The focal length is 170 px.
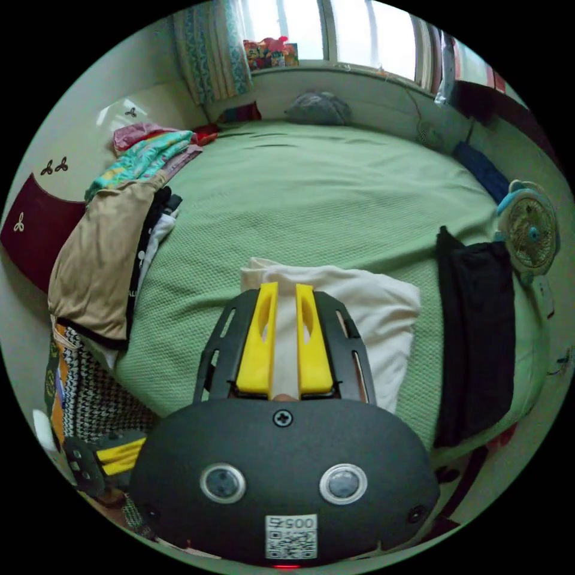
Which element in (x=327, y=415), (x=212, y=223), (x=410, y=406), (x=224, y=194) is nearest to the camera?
(x=327, y=415)

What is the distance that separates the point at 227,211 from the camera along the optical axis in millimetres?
344

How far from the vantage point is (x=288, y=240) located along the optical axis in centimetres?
29.6

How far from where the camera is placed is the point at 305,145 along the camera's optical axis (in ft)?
1.79

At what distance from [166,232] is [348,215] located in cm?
41.7

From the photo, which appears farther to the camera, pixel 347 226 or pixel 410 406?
pixel 347 226

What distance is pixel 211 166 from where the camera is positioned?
520mm

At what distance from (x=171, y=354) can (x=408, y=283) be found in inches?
16.63

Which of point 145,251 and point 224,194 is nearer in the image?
point 145,251

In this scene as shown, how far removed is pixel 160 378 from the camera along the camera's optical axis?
22.3cm

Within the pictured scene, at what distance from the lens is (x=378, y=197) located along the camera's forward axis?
1.107 feet

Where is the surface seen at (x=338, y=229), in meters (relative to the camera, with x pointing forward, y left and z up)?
(0.304, -0.099, 0.116)

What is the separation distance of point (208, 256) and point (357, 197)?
355 millimetres

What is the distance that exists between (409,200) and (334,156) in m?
0.32

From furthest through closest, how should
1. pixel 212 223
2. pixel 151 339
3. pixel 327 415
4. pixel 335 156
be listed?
1. pixel 335 156
2. pixel 212 223
3. pixel 151 339
4. pixel 327 415

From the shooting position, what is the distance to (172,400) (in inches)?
8.20

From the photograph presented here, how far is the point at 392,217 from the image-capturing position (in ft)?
1.04

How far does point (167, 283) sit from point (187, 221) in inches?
6.41

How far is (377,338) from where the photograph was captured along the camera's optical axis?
7.70 inches

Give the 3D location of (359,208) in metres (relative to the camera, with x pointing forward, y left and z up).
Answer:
(0.328, -0.160, 0.179)

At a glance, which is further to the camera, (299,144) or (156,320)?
(299,144)

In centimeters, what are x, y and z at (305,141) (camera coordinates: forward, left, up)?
(58.2, -8.5, 67.2)

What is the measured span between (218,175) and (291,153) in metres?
0.27
